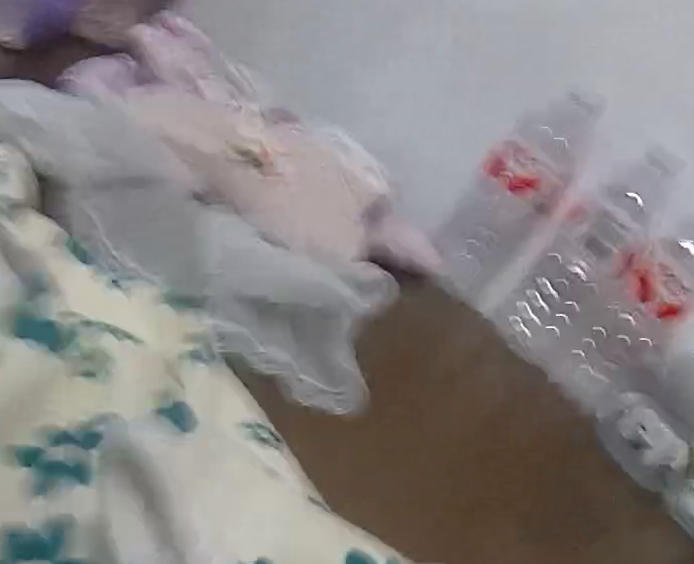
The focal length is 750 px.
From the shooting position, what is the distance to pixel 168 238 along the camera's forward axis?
0.347 meters

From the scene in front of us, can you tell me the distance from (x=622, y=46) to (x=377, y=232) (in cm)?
29.0

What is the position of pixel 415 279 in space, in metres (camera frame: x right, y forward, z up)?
(0.055, 0.612, 0.003)

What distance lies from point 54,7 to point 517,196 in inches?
15.86

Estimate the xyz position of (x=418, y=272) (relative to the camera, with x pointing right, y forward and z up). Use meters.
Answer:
(0.058, 0.616, 0.008)

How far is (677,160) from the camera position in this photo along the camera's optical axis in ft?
1.979

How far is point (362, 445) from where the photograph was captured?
314mm

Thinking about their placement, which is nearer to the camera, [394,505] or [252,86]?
[394,505]

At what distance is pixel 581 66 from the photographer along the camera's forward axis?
62.9 cm

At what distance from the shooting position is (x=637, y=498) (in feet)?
1.697

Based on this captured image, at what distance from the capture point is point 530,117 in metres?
0.623

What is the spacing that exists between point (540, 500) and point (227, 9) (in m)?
0.585

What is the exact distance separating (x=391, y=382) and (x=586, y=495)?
163 millimetres

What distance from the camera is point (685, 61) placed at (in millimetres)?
594

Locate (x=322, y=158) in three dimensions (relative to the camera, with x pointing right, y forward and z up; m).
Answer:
(-0.015, 0.497, 0.083)

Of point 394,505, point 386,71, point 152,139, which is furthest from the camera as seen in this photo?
point 386,71

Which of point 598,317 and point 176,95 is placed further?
point 598,317

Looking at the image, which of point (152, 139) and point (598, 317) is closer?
point (152, 139)

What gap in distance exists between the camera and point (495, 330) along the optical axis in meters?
0.646

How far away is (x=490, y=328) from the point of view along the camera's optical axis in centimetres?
64.1

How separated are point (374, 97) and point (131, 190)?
0.399 metres

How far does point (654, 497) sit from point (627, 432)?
58 millimetres

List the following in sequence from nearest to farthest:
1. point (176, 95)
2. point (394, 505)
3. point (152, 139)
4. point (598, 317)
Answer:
point (394, 505) → point (152, 139) → point (176, 95) → point (598, 317)
